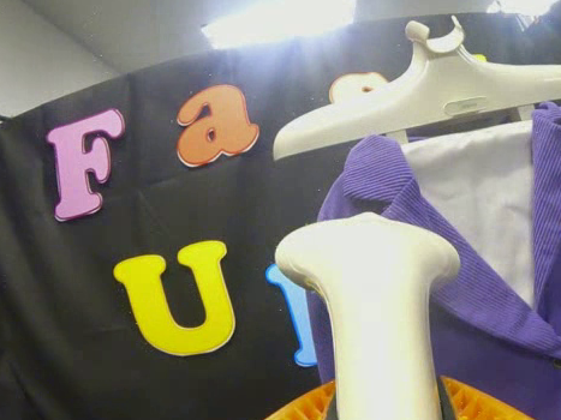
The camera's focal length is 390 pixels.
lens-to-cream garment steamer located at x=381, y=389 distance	107mm.
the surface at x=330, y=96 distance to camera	1024mm.
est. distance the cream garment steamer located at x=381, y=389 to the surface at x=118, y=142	1086mm.
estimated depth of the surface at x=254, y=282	957mm.
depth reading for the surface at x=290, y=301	934mm.
